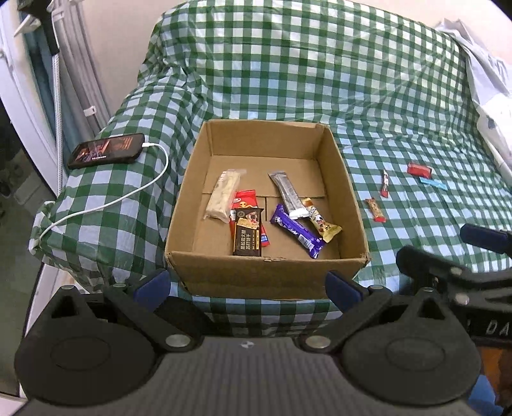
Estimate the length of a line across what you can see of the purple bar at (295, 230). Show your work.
Actual span ≈ 11.1 cm
Edges: (274, 211), (320, 251)
Span in pixels = √((320 - 274)² + (251 - 211)²) = 61 px
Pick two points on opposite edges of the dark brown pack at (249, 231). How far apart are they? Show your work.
Actual span ≈ 4.5 cm
Edges: (234, 231), (260, 232)
Span in pixels = √((260 - 234)² + (232 - 231)²) = 26 px
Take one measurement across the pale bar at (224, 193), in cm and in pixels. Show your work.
Actual span ≈ 4.5 cm
Edges: (213, 190), (235, 197)
Span in pixels = √((235 - 213)² + (197 - 190)²) = 23 px
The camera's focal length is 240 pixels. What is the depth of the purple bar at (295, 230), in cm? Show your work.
Depth = focal length × actual span / span in pixels = 240 × 11.1 / 61 = 43.7 cm
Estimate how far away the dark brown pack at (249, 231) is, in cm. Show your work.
Depth = focal length × actual span / span in pixels = 240 × 4.5 / 26 = 41.5 cm
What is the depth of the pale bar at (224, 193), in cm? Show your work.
Depth = focal length × actual span / span in pixels = 240 × 4.5 / 23 = 47.0 cm
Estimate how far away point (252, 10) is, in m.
0.540
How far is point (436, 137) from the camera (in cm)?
68.2
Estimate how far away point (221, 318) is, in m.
0.410
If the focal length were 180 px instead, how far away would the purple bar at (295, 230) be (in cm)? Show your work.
Depth = focal length × actual span / span in pixels = 180 × 11.1 / 61 = 32.8 cm
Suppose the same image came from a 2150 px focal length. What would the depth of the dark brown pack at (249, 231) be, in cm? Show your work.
Depth = focal length × actual span / span in pixels = 2150 × 4.5 / 26 = 372.1 cm
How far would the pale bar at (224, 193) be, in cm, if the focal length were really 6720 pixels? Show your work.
Depth = focal length × actual span / span in pixels = 6720 × 4.5 / 23 = 1314.8 cm
